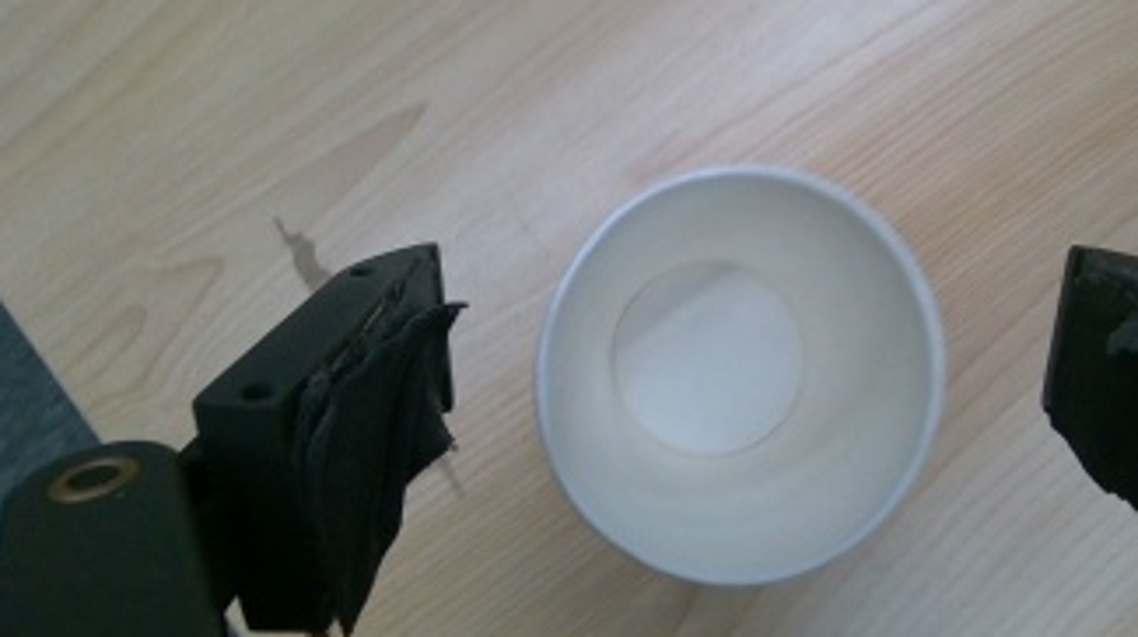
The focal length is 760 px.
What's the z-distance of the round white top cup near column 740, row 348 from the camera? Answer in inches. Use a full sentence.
In camera coordinates, the round white top cup near column 740, row 348 has a depth of 8.4 inches.
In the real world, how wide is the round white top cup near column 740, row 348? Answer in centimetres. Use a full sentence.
The physical width of the round white top cup near column 740, row 348 comes out to 7.1 centimetres.
